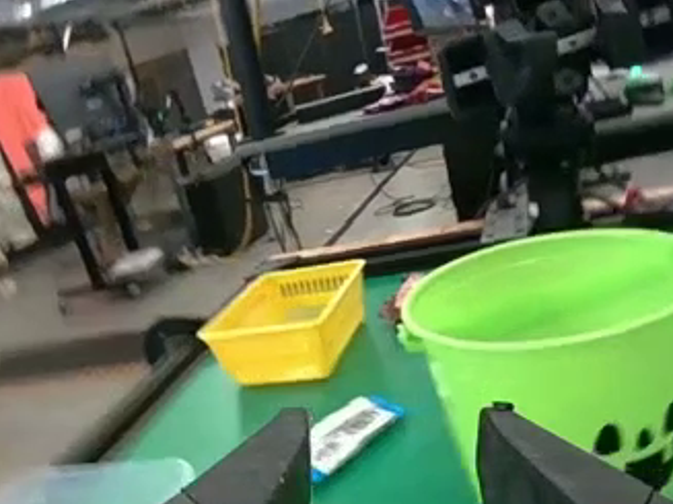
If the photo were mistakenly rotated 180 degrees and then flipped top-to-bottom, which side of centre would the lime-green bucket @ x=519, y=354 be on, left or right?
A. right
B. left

B

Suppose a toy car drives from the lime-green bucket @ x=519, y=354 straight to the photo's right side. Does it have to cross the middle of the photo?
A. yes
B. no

B

